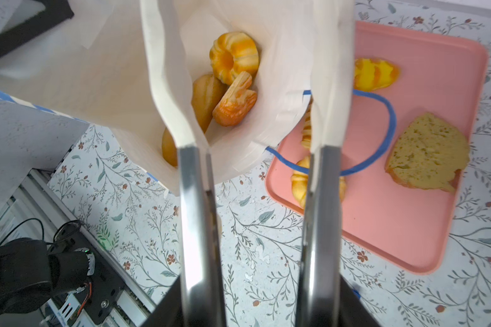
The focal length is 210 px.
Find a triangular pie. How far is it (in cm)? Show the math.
Pixel: (234, 101)
Edge pixels: (221, 125), (252, 81)
Size in pixels = √((252 - 221)² + (125 - 81)²) = 54 px
Actual size ≈ 8.5 cm
Distance = focal length · actual size / size in pixels = 210 · 8.5 / 54 = 33.1 cm
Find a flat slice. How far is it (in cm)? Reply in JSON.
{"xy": [428, 154], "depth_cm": 31.7}
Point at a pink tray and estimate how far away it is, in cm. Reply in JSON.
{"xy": [419, 231], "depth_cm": 30.6}
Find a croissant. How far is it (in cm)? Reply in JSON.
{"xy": [374, 73], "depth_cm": 36.3}
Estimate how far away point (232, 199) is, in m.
0.391
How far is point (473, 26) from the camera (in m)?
0.390
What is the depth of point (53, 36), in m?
0.175
